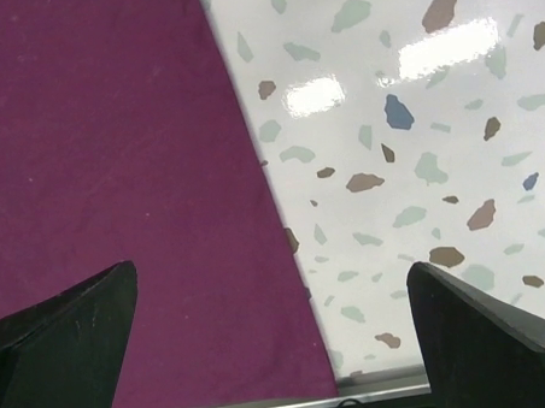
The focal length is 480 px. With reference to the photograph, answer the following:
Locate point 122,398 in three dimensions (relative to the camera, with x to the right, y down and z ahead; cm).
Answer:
(-12.9, 16.8, 40.2)

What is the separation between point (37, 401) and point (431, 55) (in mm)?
220

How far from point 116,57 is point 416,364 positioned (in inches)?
11.30

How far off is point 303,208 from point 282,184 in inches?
0.80

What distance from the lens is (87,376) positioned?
0.362 ft

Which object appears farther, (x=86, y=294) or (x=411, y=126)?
(x=411, y=126)

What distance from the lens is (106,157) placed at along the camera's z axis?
28.2 centimetres

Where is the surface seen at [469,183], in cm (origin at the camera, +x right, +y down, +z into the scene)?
(11.1, -1.2, 26.7)

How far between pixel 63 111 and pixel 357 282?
208mm

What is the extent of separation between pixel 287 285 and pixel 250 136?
0.354ft

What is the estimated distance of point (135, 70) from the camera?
253mm

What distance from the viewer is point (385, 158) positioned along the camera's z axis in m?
0.265

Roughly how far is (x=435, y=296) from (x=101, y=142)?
0.218 meters

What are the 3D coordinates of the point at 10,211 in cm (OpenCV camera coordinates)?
(-17.3, 0.5, 31.1)

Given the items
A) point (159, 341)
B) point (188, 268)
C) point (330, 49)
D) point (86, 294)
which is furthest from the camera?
point (159, 341)

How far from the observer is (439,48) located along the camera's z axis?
0.761ft

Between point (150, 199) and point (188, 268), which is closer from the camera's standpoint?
point (150, 199)

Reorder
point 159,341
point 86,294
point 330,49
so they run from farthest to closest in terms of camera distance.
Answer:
1. point 159,341
2. point 330,49
3. point 86,294

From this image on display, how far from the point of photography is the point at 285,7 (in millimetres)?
231

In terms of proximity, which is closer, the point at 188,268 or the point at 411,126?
the point at 411,126

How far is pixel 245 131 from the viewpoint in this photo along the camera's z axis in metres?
0.265

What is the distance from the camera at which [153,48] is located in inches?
9.67

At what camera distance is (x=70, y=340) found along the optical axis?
101 millimetres
